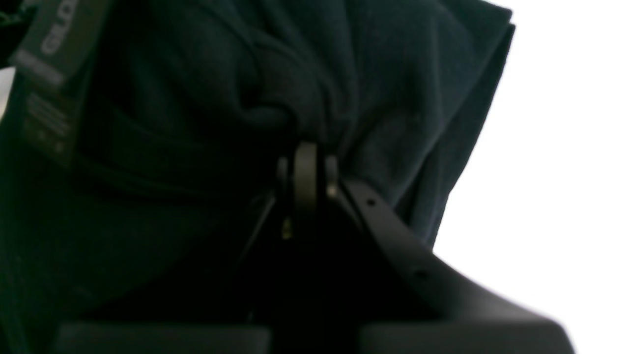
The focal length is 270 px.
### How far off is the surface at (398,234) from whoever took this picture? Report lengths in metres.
Close to 0.070 metres.

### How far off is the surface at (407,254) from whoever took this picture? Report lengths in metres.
Close to 0.063 metres.

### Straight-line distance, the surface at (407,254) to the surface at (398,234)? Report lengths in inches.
roughly 0.3 inches

